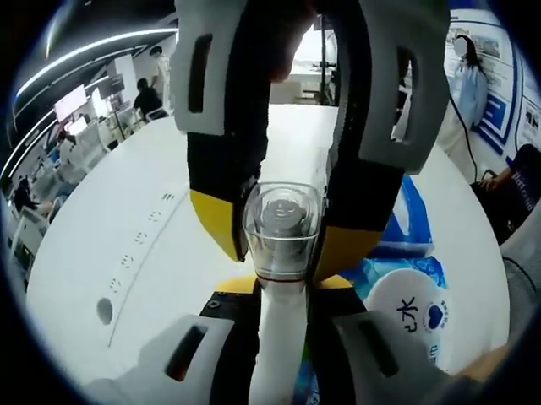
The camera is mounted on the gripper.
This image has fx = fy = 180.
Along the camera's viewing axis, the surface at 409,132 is 1.4 inches out.
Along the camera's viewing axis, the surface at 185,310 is 5.2 inches out.
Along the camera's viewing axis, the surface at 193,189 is 2.4 inches out.
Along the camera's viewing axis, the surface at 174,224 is 8.3 inches out.
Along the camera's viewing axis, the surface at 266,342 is 4.5 inches out.
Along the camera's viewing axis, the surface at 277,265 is 3.0 inches out.
